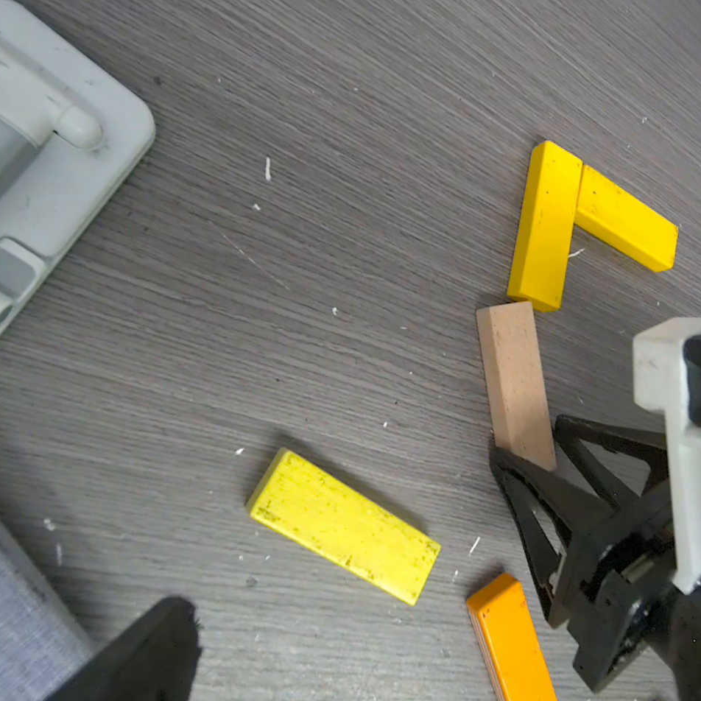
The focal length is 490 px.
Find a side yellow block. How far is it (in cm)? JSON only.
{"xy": [552, 182], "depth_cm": 28.5}
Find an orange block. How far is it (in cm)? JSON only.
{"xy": [498, 606], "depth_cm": 24.7}
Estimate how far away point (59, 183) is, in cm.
17.5
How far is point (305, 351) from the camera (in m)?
0.23
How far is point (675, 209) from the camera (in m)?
0.36
